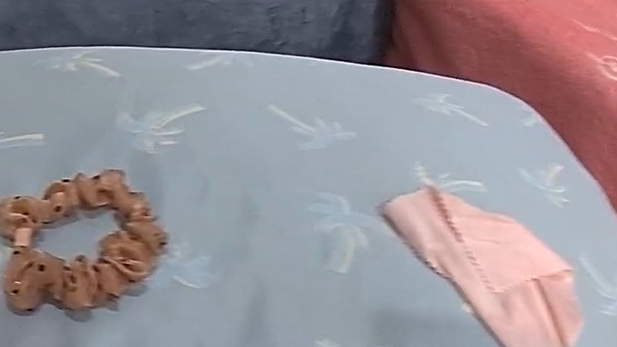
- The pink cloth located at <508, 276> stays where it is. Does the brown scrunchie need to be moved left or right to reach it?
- right
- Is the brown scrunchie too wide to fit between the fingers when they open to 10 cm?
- no
